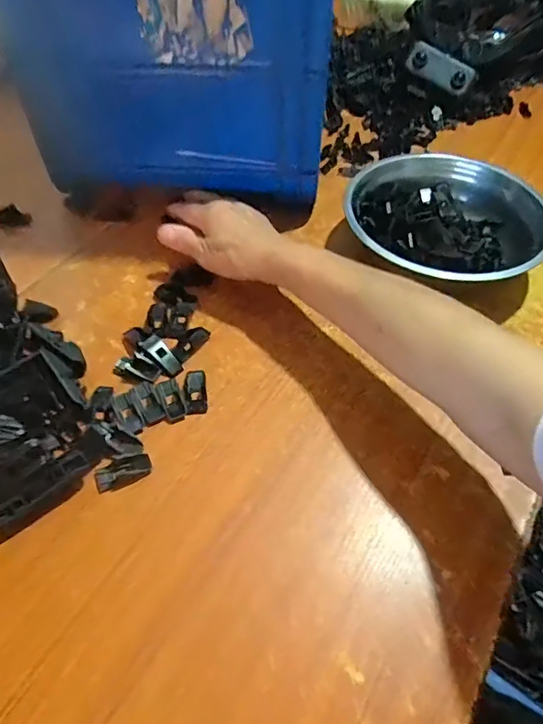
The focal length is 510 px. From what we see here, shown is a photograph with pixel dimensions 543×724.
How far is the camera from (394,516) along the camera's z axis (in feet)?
1.22

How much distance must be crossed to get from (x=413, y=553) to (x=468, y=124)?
61.0cm

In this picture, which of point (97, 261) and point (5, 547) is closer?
point (5, 547)

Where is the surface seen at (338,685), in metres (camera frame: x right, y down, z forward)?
(0.041, 0.196, 0.304)

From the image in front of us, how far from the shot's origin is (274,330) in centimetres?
48.9

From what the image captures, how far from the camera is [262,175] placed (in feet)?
1.84

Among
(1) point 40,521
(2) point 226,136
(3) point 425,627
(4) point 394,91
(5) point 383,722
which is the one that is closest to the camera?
(5) point 383,722

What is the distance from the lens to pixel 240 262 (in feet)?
1.48

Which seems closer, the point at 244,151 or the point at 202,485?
the point at 202,485

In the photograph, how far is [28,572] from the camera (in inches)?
13.66

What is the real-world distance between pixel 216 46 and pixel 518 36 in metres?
0.54

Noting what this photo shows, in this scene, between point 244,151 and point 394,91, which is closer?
point 244,151

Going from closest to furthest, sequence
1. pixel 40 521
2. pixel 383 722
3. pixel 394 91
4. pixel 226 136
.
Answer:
1. pixel 383 722
2. pixel 40 521
3. pixel 226 136
4. pixel 394 91

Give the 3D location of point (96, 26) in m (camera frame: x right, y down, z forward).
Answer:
(-0.160, -0.306, 0.465)

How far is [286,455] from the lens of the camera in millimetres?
400

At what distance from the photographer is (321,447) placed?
15.91 inches

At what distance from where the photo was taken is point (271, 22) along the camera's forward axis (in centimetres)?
44.5

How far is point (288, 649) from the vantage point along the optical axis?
318 millimetres

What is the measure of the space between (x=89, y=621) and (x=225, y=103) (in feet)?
1.53

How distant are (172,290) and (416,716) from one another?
1.285ft

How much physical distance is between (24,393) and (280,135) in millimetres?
351

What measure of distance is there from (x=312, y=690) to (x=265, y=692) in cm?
2.8

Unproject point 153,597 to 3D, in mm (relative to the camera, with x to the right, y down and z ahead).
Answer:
(-80, 159, 340)
